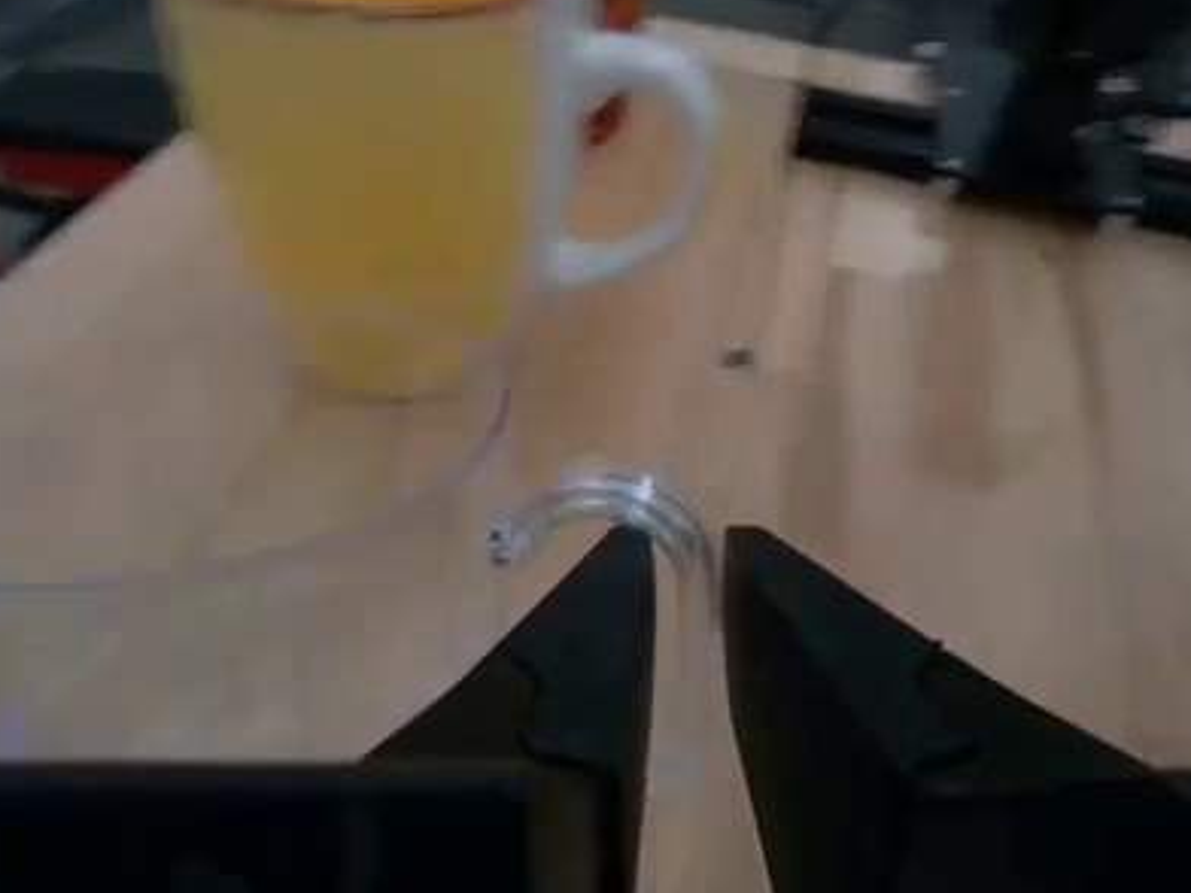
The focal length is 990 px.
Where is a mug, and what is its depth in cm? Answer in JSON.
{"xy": [396, 65], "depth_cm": 17.2}
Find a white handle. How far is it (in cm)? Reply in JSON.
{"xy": [624, 62], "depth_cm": 20.5}
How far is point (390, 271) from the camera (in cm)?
21.3
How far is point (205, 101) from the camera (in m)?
0.196
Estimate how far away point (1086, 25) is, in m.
0.552
